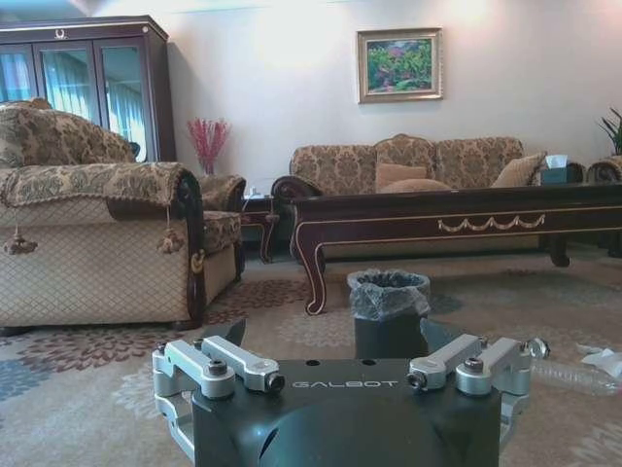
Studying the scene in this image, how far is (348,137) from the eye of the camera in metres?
3.71

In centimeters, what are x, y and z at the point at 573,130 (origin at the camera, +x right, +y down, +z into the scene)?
(250.8, -103.7, 364.6)

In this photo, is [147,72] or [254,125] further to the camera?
[254,125]

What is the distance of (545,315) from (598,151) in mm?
3020

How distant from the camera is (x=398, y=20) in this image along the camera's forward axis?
3.58 m

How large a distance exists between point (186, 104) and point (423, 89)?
2.29m

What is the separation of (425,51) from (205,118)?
219.4cm

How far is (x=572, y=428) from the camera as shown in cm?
81.8

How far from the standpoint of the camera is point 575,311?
154.2cm

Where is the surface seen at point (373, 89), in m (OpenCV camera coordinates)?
(0.583, -1.424, 3.656)

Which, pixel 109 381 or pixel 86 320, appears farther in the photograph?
pixel 86 320

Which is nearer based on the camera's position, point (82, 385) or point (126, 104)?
point (82, 385)

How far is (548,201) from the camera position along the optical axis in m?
1.62

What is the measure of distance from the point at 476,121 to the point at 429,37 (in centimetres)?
90.8

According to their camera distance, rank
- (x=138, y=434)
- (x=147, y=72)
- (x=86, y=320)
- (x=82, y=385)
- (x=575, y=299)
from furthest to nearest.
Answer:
(x=147, y=72) > (x=575, y=299) > (x=86, y=320) > (x=82, y=385) > (x=138, y=434)

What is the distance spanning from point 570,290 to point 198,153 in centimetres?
307.5

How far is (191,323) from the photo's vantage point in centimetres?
156.9

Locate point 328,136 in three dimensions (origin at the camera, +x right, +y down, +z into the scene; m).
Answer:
(0.148, -0.991, 3.717)

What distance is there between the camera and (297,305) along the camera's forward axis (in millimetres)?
1843

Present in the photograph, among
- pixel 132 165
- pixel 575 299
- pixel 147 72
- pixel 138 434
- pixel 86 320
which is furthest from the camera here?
pixel 147 72

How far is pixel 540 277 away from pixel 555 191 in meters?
0.72

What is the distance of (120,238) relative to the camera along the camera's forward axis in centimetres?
147.7

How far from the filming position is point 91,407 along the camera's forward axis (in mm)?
1009
